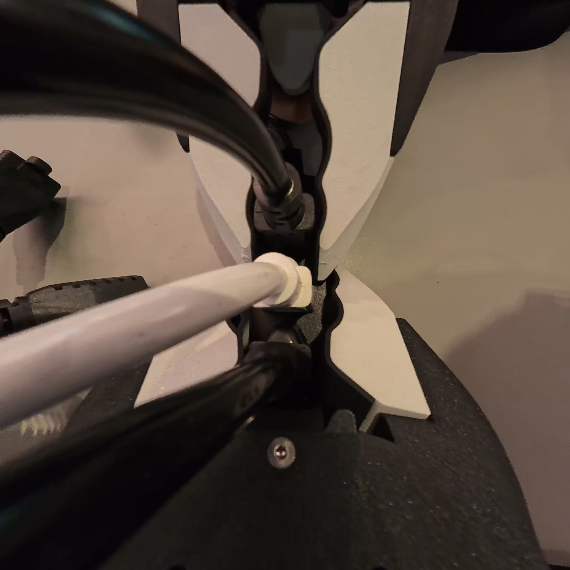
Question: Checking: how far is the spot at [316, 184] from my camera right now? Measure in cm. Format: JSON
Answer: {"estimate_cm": 9.4}

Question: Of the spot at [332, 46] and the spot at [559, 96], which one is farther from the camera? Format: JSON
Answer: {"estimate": "spot at [559, 96]"}

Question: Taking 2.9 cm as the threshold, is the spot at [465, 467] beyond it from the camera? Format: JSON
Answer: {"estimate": true}

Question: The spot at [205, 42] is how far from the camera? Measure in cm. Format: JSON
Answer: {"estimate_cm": 7.7}

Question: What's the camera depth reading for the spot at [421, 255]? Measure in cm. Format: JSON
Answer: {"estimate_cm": 14.7}

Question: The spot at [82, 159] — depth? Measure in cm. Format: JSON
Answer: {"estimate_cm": 16.4}

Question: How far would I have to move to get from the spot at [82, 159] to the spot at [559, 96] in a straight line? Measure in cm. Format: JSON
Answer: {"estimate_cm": 33.5}

